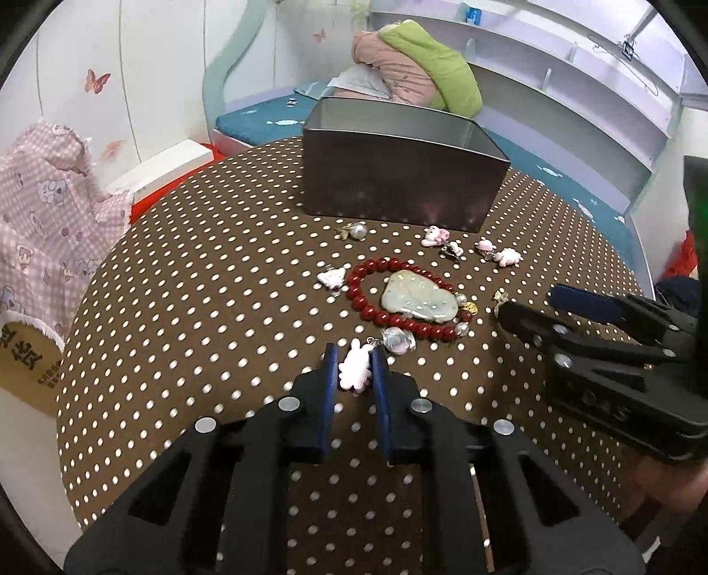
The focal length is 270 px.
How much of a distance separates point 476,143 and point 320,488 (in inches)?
10.57

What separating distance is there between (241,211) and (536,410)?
9.60 inches

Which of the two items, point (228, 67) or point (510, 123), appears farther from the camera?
point (510, 123)

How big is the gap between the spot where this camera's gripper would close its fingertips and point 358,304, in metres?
0.029

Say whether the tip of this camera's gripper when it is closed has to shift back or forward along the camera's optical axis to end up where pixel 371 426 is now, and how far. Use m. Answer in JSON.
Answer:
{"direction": "back", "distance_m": 0.019}

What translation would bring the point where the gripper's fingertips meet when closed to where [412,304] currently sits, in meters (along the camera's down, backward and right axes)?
(-0.024, -0.015, 0.032)

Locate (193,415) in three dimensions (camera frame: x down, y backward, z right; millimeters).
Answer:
(63, -103, -78)

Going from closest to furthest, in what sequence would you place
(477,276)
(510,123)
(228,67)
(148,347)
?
(148,347) < (477,276) < (228,67) < (510,123)

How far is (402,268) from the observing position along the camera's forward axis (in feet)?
0.544

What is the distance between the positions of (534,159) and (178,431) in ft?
5.401

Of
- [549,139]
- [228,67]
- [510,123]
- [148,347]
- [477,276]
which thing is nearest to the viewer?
[148,347]

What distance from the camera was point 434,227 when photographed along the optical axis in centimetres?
19.3

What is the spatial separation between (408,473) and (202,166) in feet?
3.811

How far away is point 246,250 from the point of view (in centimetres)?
16.9

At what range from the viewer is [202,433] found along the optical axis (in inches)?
2.33

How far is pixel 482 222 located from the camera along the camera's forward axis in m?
0.194

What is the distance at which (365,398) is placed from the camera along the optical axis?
0.393 feet

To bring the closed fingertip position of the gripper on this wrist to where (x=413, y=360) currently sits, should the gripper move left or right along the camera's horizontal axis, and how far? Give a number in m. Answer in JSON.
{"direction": "right", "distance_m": 0.030}

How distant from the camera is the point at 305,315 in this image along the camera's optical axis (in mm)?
145

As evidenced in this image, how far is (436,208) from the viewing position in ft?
0.614

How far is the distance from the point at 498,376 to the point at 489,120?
65.31 inches

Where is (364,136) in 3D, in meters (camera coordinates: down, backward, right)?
(-0.090, -0.146, 0.006)

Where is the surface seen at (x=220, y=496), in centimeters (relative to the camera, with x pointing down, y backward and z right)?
(5.6, -4.8, -3.5)

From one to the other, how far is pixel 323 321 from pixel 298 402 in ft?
0.221

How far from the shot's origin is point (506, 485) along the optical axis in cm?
4.3

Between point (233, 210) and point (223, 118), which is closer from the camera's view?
point (233, 210)
